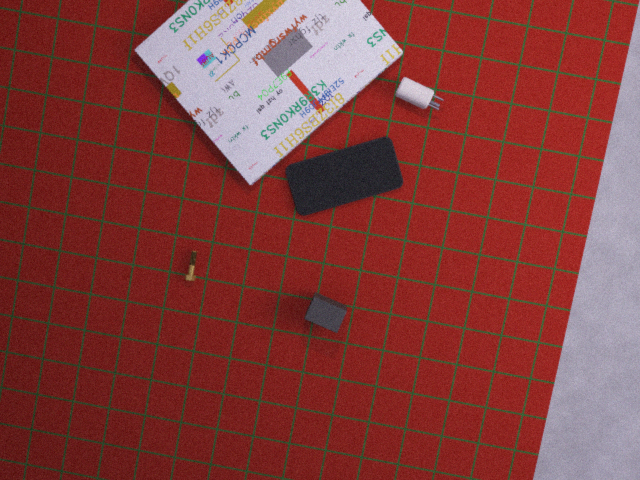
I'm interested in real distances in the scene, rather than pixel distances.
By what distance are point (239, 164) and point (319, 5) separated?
8.89 inches

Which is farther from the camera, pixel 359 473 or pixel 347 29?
pixel 359 473

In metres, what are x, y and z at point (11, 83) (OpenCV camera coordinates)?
(-0.410, -0.208, 0.857)

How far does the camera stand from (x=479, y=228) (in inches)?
33.69

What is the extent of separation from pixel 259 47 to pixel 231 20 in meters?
0.049

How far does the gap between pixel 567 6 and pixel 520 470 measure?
0.618 metres

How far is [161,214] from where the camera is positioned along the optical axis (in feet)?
2.837

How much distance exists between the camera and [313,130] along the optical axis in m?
0.837

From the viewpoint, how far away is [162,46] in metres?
0.828

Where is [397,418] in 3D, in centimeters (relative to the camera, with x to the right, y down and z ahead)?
(10.5, 24.3, 87.7)

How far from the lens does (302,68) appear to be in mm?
826

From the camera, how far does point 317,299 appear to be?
32.52 inches

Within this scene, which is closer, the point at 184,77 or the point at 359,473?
the point at 184,77

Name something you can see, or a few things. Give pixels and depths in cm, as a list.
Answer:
- block (326, 312): 82.7 cm
- charger (416, 94): 81.5 cm

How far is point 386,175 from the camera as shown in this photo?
0.845 m

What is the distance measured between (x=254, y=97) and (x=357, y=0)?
17.9 cm

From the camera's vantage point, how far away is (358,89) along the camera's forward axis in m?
0.826
